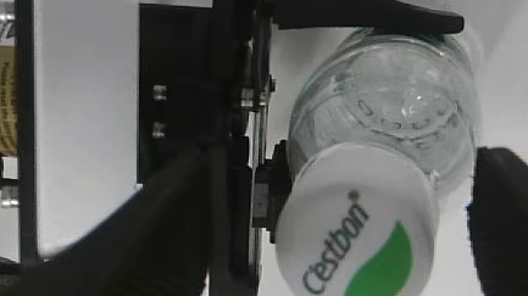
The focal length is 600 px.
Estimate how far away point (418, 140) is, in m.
0.164
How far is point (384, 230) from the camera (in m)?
0.114
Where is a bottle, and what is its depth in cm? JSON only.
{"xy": [384, 130], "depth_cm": 16.2}
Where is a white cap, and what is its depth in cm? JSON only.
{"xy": [357, 225], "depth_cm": 11.3}
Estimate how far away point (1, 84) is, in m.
0.196
